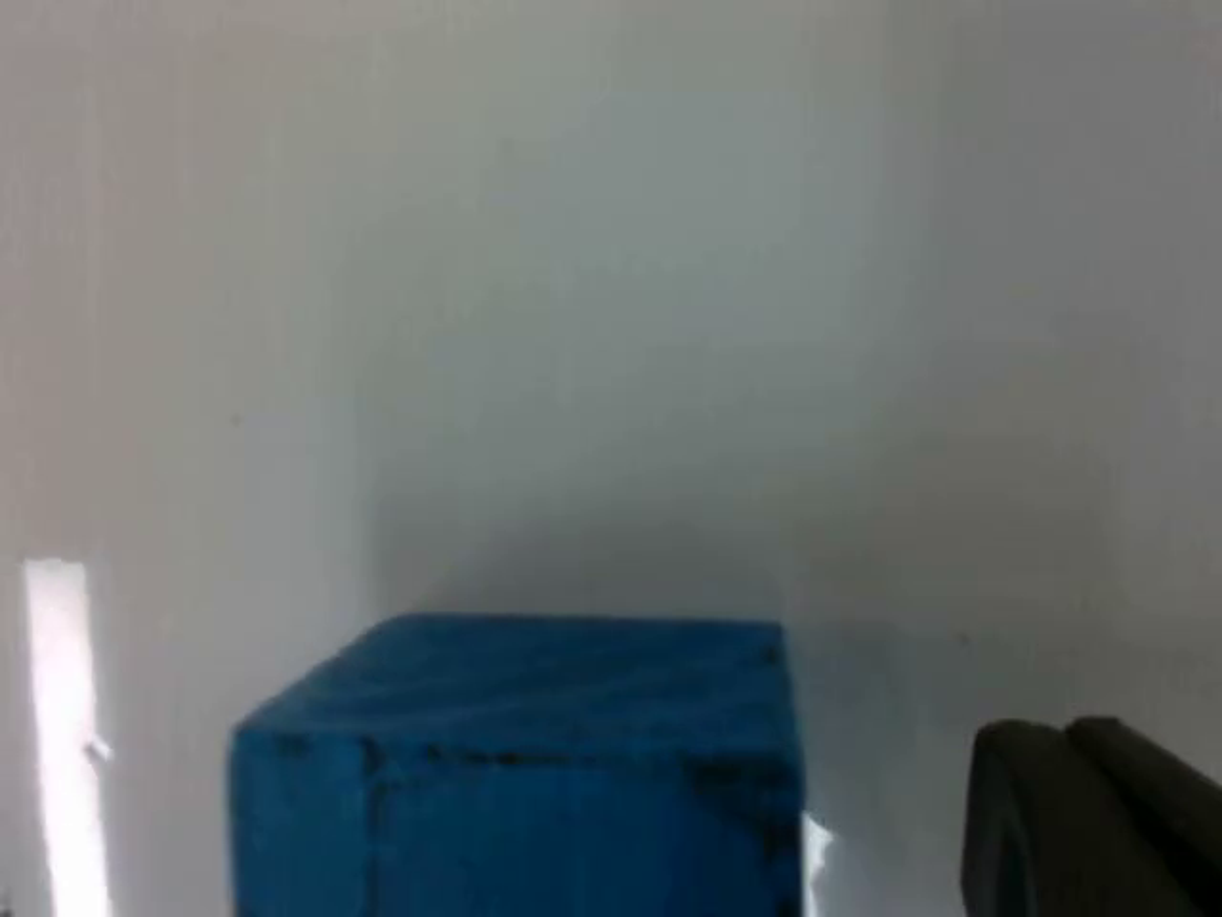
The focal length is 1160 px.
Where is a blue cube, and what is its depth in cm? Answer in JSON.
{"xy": [537, 767], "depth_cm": 10.4}
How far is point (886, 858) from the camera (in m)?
0.152
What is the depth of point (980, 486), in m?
0.146
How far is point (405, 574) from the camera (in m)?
0.159
